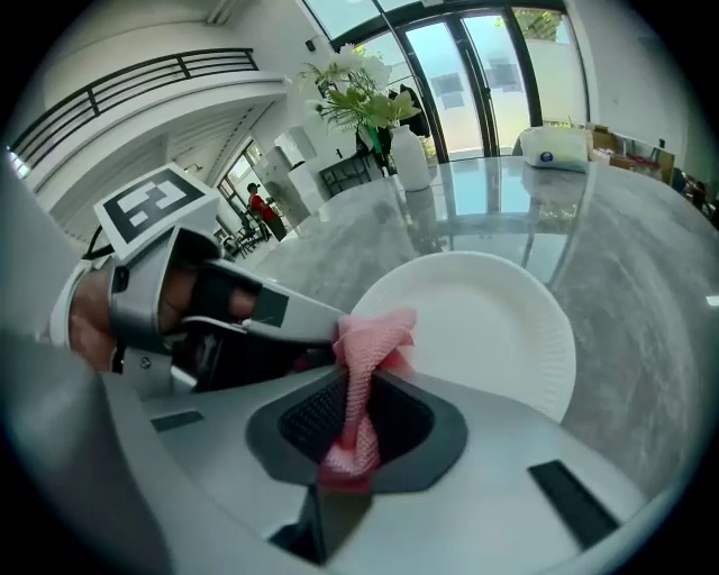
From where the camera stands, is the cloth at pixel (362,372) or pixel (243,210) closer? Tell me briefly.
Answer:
The nearer one is the cloth at pixel (362,372).
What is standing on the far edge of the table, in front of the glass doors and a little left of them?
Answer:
It is a white vase holding flowers and green leaves.
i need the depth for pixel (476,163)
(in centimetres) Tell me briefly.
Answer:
About 31.7 cm.
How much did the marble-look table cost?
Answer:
Can't tell from the photo.
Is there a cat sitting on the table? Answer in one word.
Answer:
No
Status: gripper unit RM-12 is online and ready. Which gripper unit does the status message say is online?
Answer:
The status message says unit RM-12 is online.
